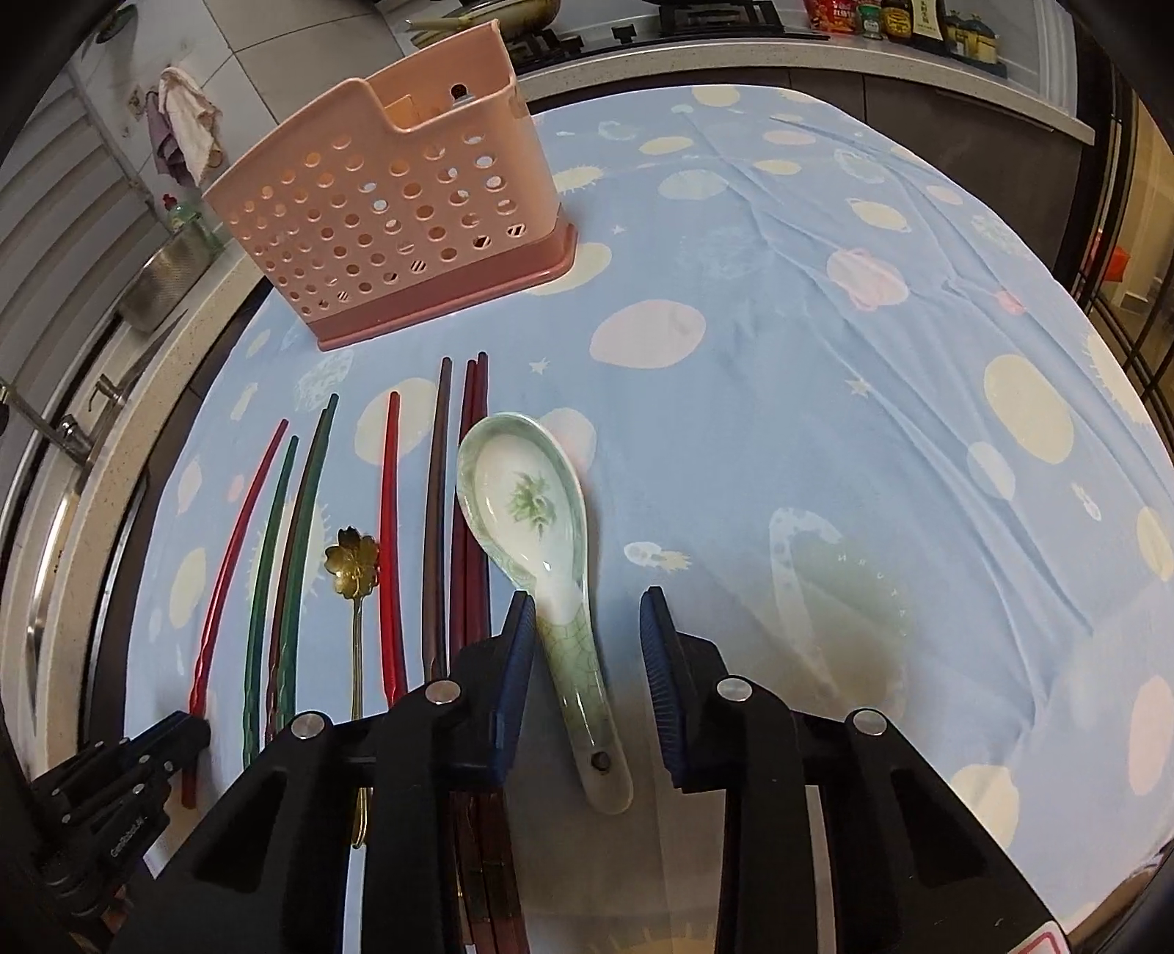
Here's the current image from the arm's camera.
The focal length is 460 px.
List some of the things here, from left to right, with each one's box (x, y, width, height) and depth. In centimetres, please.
pink plastic basket: [206, 21, 370, 328]; 16.8 cm
green chopstick: [242, 435, 57, 333]; 16.0 cm
green chopstick: [277, 393, 62, 339]; 18.9 cm
gold flower spoon: [324, 527, 55, 321]; 15.4 cm
red chopstick: [379, 390, 28, 318]; 13.7 cm
brown chopstick: [420, 357, 32, 324]; 13.5 cm
red chopstick: [449, 360, 29, 300]; 15.2 cm
green ceramic spoon: [457, 413, 175, 401]; 13.8 cm

